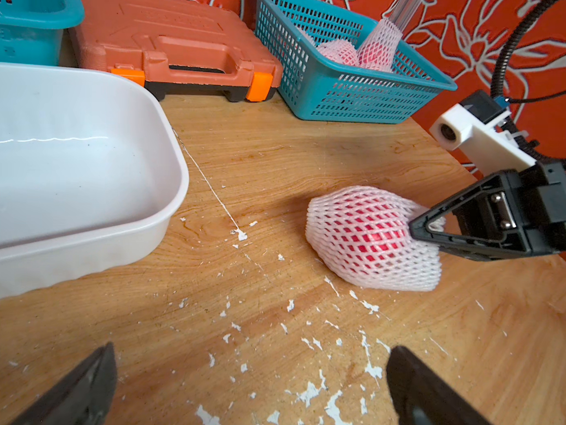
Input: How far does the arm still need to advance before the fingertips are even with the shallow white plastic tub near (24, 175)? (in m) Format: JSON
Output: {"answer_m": 0.151}
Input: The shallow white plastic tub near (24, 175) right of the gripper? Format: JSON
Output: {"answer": false}
